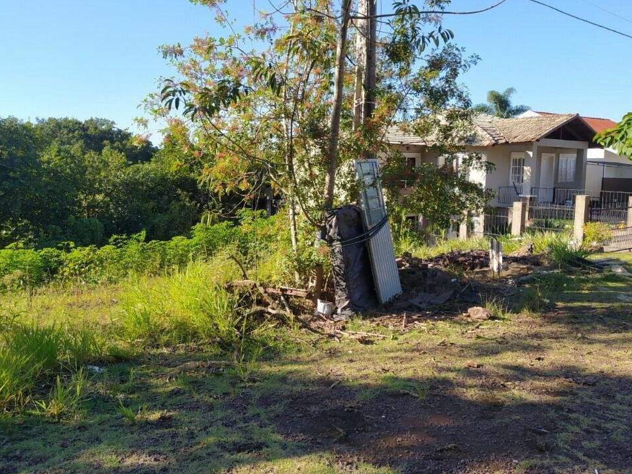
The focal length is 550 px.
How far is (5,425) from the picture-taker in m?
3.64

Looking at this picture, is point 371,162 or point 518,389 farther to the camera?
point 371,162

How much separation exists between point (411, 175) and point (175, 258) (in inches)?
176

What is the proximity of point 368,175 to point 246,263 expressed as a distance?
2.05m

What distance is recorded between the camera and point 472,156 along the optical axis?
25.7 feet

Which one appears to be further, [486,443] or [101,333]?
[101,333]

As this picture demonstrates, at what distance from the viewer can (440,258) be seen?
9.65 metres

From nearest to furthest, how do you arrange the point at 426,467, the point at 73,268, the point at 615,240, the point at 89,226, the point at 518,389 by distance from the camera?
the point at 426,467, the point at 518,389, the point at 73,268, the point at 615,240, the point at 89,226

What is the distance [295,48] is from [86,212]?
13.9 metres

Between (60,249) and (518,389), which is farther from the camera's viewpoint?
(60,249)

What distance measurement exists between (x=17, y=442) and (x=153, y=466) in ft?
3.25

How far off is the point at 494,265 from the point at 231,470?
6.64m

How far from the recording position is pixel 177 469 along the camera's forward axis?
3.12m

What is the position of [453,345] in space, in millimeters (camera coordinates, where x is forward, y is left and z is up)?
(5482, -1372, -1088)

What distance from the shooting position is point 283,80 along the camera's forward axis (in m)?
6.43

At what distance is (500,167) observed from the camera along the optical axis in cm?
2506

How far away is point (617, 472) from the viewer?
306 centimetres

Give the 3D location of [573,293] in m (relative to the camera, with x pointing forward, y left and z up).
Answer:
(7.91, -3.71, -0.82)

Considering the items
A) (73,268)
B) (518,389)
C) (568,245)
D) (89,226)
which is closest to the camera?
(518,389)

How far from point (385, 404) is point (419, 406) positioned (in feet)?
0.78

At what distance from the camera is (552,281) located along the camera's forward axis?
8.40 m

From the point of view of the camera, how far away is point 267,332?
19.0ft

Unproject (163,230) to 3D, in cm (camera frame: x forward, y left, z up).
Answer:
(1942, 544, 25)
